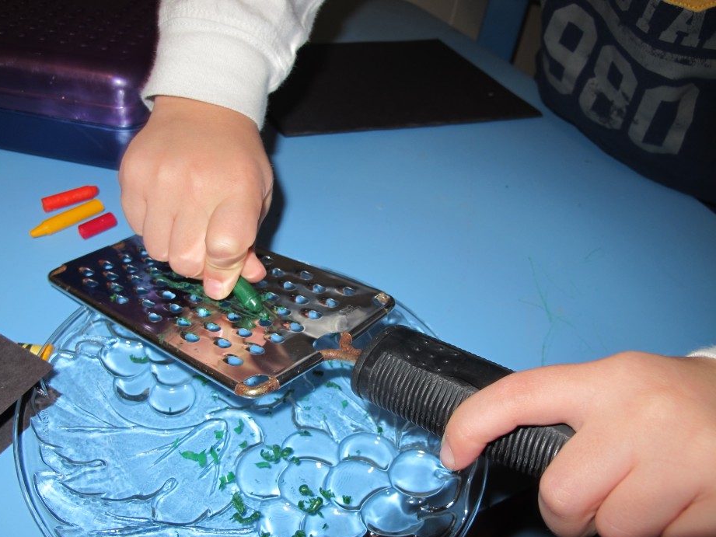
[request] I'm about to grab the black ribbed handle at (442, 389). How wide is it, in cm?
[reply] Just about 3.6 centimeters.
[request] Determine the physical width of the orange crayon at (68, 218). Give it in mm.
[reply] 9 millimeters or so.
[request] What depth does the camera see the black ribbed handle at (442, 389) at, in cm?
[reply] The depth is 34.6 centimeters.
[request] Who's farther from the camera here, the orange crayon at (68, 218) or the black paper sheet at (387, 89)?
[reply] The black paper sheet sits farther back.
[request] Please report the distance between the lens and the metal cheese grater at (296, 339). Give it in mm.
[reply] That's 369 millimeters.
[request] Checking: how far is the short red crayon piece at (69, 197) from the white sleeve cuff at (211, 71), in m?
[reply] Straight line: 0.123 meters.
